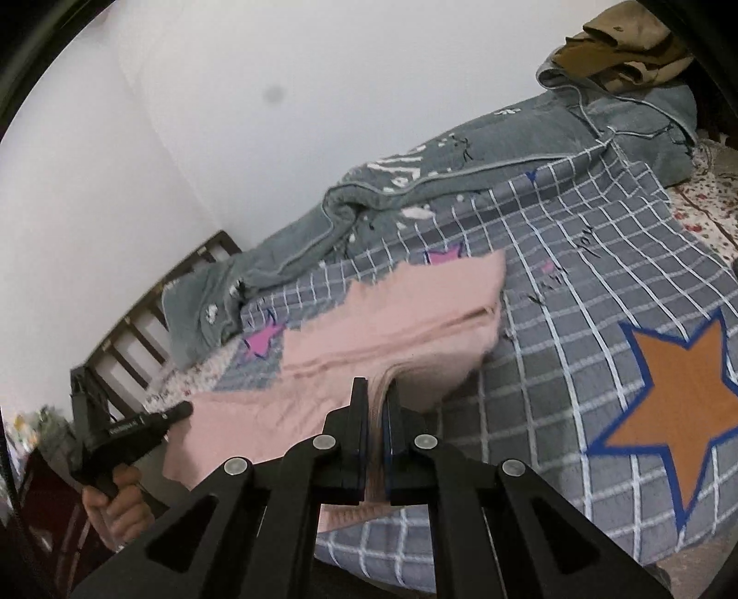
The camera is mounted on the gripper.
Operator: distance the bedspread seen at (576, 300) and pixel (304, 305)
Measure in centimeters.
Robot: About 59.8 centimeters.
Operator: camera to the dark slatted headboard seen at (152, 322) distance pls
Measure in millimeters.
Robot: About 914 millimeters.
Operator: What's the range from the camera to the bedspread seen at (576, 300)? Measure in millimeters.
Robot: About 258 millimeters.
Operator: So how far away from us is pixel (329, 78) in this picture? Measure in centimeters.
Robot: About 71.5 centimeters.
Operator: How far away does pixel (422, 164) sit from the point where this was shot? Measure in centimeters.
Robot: About 62.1 centimeters.
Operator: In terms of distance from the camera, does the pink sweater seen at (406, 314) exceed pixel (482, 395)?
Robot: Yes.
